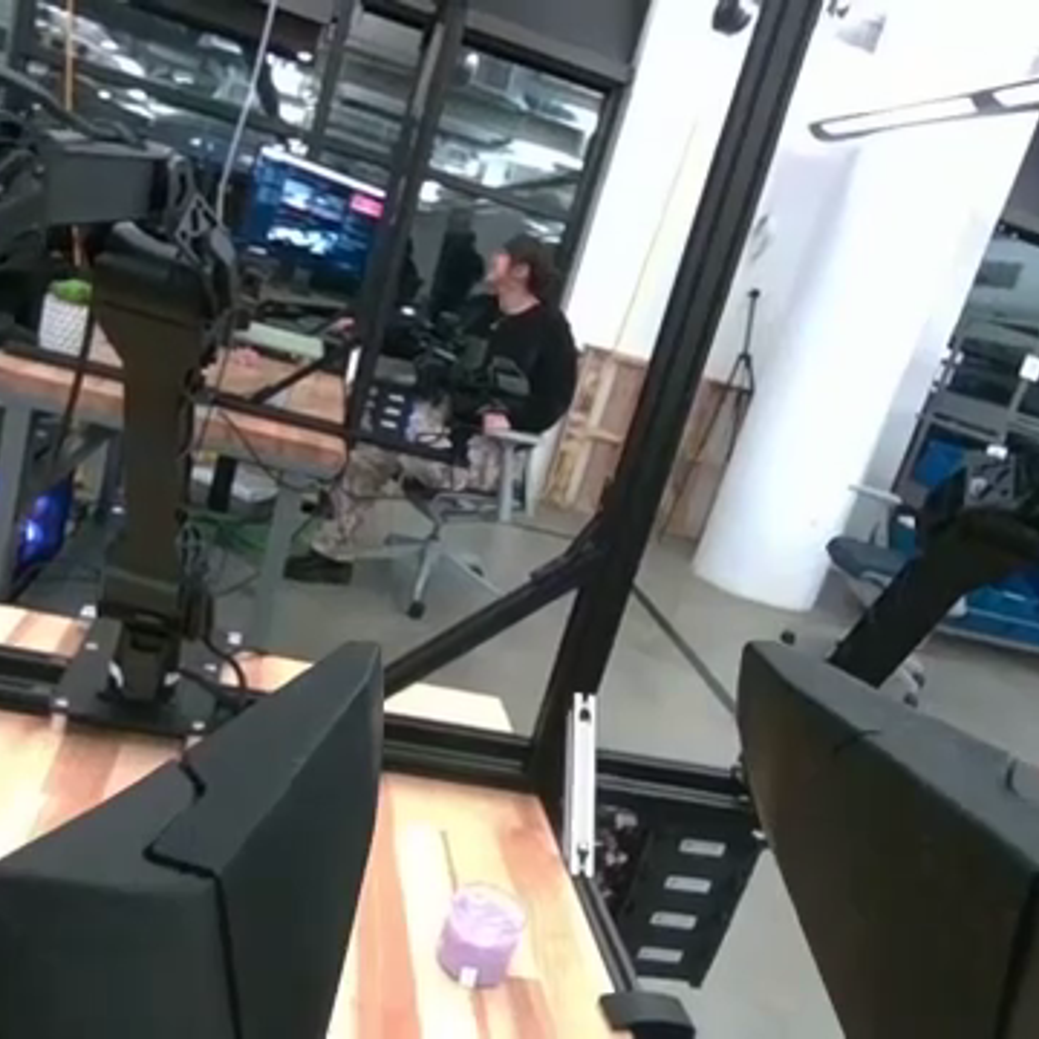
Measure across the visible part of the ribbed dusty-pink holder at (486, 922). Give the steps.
Real size: about 5.1 cm
Edges: (444, 925), (515, 949)
Size in pixels = sqrt((515 - 444)^2 + (949 - 925)^2) = 75 px
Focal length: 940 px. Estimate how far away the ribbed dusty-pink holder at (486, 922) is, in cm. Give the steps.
Depth = focal length * real size / size in pixels = 940 * 5.1 / 75 = 63.9 cm
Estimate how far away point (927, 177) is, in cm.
338.4
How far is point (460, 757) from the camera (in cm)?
89.0
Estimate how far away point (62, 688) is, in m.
0.762
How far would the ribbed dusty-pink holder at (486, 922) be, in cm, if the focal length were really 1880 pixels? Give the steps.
Depth = focal length * real size / size in pixels = 1880 * 5.1 / 75 = 127.8 cm
